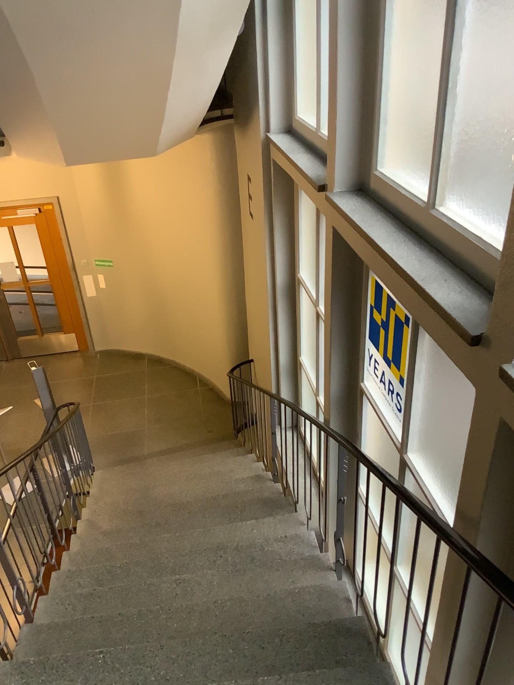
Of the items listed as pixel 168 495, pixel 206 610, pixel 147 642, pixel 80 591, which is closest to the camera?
pixel 147 642

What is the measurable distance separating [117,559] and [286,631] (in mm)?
1384

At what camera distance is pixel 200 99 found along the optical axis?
394 cm

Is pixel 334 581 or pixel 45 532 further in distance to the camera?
pixel 45 532

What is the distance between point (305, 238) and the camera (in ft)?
15.1

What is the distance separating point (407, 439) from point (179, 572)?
1.51 meters

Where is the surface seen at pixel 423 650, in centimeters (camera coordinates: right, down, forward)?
(56, 105, 189)

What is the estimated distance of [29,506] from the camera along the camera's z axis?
125 inches

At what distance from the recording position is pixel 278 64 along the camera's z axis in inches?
162

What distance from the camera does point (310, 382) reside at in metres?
4.98

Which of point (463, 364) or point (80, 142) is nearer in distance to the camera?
point (463, 364)

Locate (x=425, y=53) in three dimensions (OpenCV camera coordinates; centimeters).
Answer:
(71, -118, 237)

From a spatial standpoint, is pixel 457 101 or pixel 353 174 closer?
pixel 457 101

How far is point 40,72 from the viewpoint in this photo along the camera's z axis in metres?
3.02

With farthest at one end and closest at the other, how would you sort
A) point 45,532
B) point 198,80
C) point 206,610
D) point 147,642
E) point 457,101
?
point 198,80
point 45,532
point 206,610
point 147,642
point 457,101

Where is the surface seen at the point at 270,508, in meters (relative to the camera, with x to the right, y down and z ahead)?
(0.11, 1.28, 4.19)

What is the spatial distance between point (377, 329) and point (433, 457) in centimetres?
70

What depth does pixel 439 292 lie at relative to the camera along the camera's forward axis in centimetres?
186

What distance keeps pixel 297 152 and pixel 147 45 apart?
3.89 ft

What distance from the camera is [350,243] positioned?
8.53 feet

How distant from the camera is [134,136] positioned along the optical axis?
4.25m

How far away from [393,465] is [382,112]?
5.94 ft

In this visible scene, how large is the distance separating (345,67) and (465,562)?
2.17 meters
